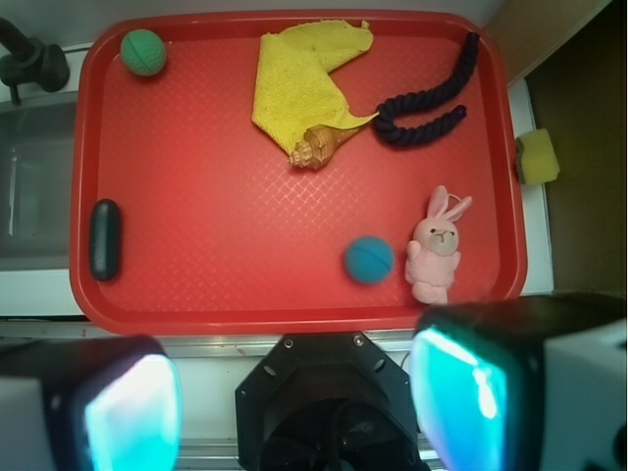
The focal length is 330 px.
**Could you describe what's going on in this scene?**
A red tray holds a mix of small items, including a pink toy rabbit, a yellow cloth, a seashell, a dark rope, two balls and a dark rounded object. A sink with a faucet is on the left, and a yellow sponge lies just beyond the tray on the right. Dark gripper parts with bright, glowing patches show along the bottom.

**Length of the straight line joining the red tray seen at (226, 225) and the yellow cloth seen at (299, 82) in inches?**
6.0 inches

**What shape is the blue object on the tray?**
Round, like a ball

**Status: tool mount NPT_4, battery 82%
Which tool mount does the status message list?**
The status message lists tool mount NPT_4.

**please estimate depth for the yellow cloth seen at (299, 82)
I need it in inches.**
12.1 inches

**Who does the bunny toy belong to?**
I can't tell from the photo who owns the bunny toy.

